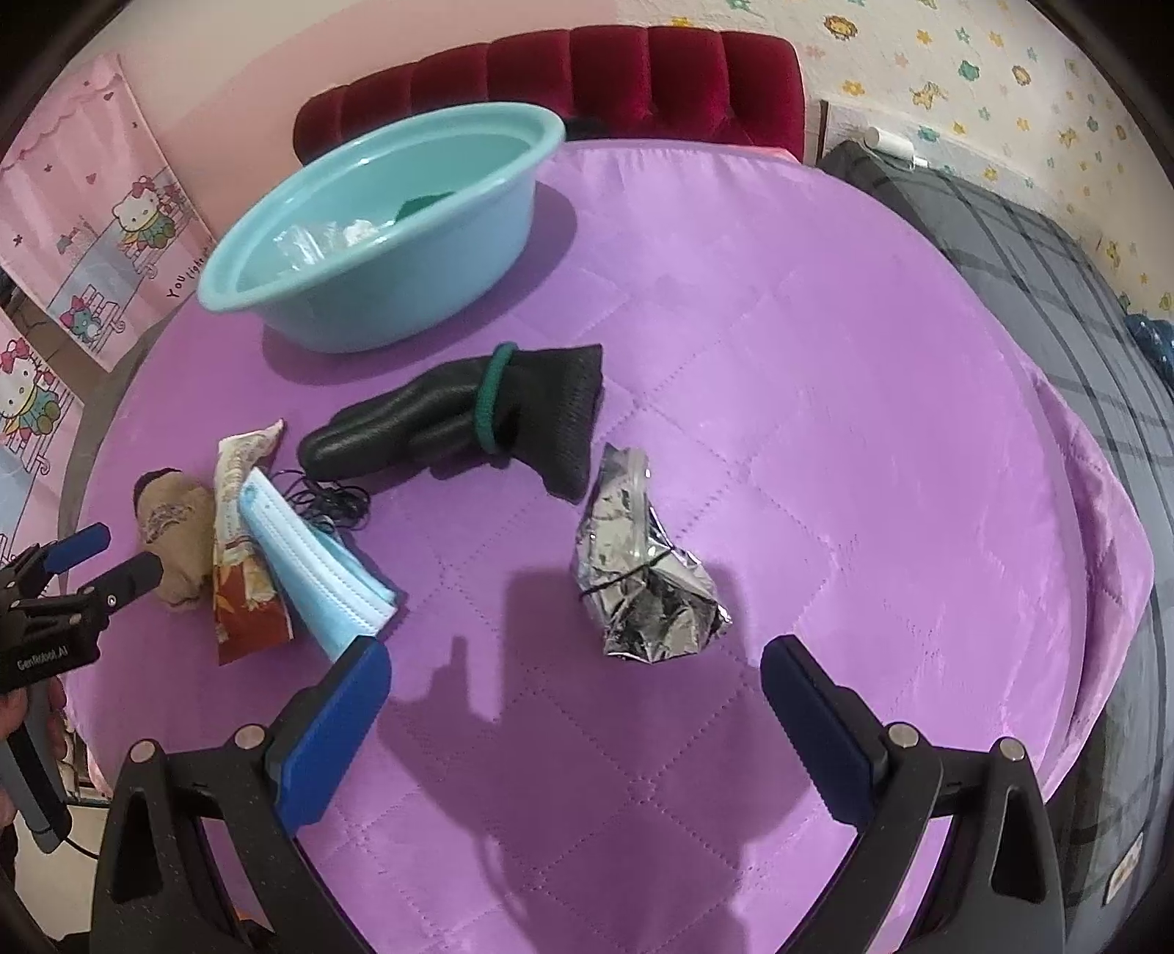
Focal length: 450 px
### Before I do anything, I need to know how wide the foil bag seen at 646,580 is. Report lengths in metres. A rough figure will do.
0.04

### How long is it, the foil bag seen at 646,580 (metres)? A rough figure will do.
0.07

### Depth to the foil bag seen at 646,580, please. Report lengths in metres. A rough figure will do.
0.15

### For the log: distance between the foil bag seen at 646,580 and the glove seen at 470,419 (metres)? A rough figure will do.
0.09

